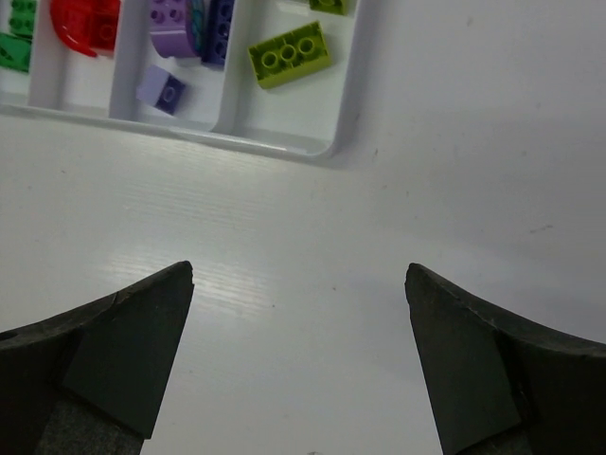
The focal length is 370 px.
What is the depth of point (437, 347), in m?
0.111
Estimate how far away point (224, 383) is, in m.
0.352
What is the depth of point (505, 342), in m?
0.073
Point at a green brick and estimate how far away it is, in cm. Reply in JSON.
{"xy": [295, 54], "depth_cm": 30.2}
